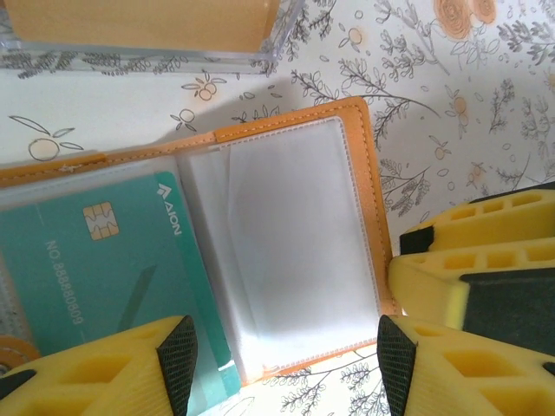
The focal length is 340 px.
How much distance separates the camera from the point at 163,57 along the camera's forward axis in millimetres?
135

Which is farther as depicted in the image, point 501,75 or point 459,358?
point 501,75

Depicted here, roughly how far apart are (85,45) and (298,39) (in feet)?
0.317

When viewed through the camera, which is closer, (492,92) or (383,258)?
(383,258)

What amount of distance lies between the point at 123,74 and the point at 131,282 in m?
0.078

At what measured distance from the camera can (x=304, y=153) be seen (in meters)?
0.126

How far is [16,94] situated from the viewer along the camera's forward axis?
0.112 m

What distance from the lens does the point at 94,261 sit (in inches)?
4.20

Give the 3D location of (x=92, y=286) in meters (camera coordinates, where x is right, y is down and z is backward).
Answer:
(-0.059, 0.025, -0.106)

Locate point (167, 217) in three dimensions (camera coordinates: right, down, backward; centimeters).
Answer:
(-3.9, 0.3, -11.7)

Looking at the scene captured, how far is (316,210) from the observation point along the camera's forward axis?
0.424 ft

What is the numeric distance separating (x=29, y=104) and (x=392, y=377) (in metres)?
0.141

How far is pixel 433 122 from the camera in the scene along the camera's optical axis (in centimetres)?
21.2

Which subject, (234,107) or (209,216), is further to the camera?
(234,107)

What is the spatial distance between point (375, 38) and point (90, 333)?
199mm

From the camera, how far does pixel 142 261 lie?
113 millimetres

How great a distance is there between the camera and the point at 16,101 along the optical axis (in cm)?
11.2
